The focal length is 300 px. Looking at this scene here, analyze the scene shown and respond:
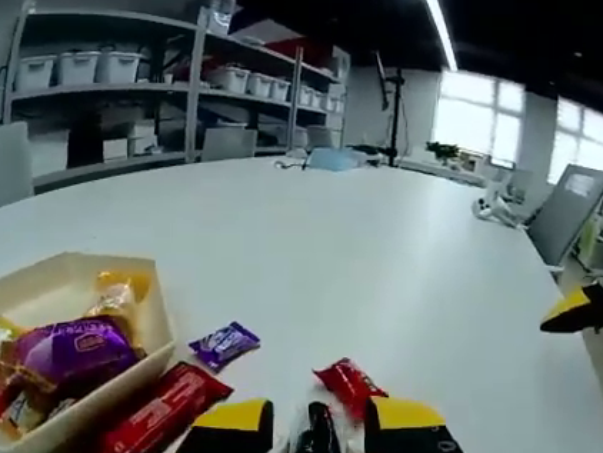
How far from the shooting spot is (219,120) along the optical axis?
3124mm

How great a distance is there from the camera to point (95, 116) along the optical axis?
180.7 cm

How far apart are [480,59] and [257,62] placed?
11.969 ft

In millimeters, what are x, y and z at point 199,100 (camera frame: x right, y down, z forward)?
(-1036, -1303, 2770)

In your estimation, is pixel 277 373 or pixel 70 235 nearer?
pixel 277 373

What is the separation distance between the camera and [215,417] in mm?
83

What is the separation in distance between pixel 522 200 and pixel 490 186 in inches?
161.96

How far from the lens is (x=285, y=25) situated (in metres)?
3.52

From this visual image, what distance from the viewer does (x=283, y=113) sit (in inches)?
147.92

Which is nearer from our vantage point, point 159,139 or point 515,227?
point 515,227

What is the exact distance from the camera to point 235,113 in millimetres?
3279

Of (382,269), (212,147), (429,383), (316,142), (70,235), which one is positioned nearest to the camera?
(429,383)

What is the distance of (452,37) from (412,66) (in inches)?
57.05

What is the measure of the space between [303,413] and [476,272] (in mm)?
302

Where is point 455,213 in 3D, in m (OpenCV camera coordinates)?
(0.370, -0.040, 0.664)

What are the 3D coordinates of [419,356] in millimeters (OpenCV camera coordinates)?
(82, 89, 184)

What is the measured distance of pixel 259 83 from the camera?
2.78 meters

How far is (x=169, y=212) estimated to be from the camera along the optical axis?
48.2 centimetres

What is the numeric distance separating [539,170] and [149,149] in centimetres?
564.7

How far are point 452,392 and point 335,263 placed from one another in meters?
0.19

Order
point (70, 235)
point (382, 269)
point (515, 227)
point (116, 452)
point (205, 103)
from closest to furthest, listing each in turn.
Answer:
point (116, 452)
point (382, 269)
point (70, 235)
point (515, 227)
point (205, 103)

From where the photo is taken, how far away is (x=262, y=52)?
8.695 feet

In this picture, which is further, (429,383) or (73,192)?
(73,192)
